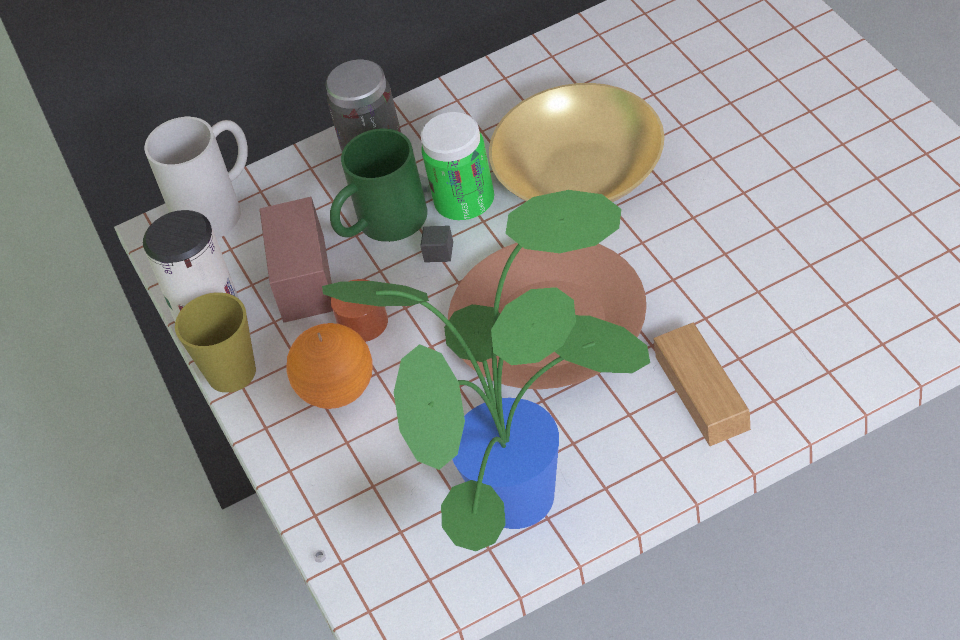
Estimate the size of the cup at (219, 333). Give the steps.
Actual size: about 9.3 cm
Edges: (195, 298), (250, 380)
Size in the image = sqrt((250 - 195)^2 + (380 - 298)^2) = 99 px
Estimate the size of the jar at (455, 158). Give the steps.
Actual size: about 10.8 cm
Edges: (445, 113), (469, 218)
Size in the image = sqrt((469 - 445)^2 + (218 - 113)^2) = 108 px
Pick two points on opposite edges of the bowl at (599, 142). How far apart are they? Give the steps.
Actual size: about 17.4 cm
Edges: (490, 141), (663, 143)
Size in the image = sqrt((663 - 490)^2 + (143 - 141)^2) = 173 px
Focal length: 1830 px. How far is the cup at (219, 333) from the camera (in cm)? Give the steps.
Depth = focal length * actual size / size in the image = 1830 * 9.3 / 99 = 171.9 cm
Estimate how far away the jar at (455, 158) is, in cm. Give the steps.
Depth = focal length * actual size / size in the image = 1830 * 10.8 / 108 = 183.0 cm
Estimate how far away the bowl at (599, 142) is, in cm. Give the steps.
Depth = focal length * actual size / size in the image = 1830 * 17.4 / 173 = 184.1 cm
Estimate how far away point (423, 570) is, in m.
1.574
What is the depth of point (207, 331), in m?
1.735
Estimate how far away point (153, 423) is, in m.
2.677
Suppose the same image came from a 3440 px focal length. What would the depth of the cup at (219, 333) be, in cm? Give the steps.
Depth = focal length * actual size / size in the image = 3440 * 9.3 / 99 = 323.2 cm
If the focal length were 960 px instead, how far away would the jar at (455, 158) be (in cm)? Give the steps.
Depth = focal length * actual size / size in the image = 960 * 10.8 / 108 = 96.0 cm
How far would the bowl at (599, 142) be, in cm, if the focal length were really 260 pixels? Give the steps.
Depth = focal length * actual size / size in the image = 260 * 17.4 / 173 = 26.2 cm
